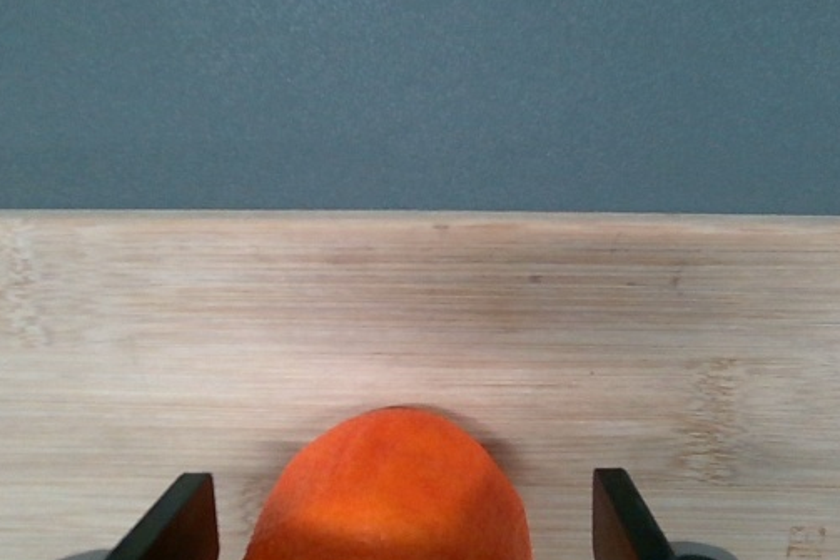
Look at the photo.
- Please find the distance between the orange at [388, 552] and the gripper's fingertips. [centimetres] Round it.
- The gap from the gripper tips to the orange at [388, 552] is around 4 centimetres.
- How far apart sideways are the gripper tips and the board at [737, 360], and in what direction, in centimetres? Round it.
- Relative to the jaws, the side-to-side position of the board at [737, 360] is 8 centimetres to the right.
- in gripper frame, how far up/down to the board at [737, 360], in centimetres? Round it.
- The TCP, moving up or down in the gripper's frame to center on the board at [737, 360], needs to go 4 centimetres up.
